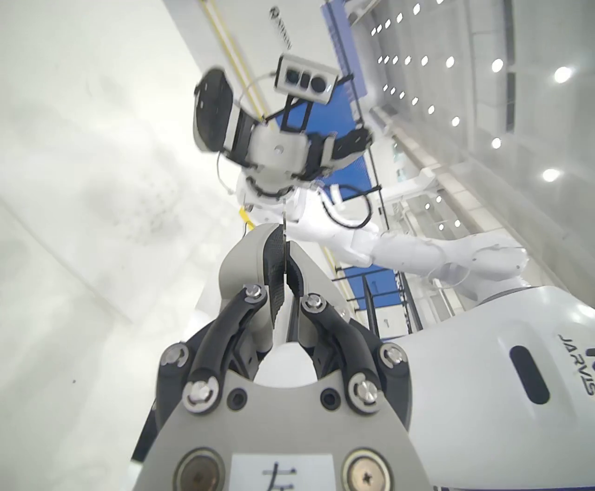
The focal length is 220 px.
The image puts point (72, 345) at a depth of 19.7 cm.
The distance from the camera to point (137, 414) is 23.6 cm.
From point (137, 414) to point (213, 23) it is 322.1 cm.
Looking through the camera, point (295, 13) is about 204.2 cm away.
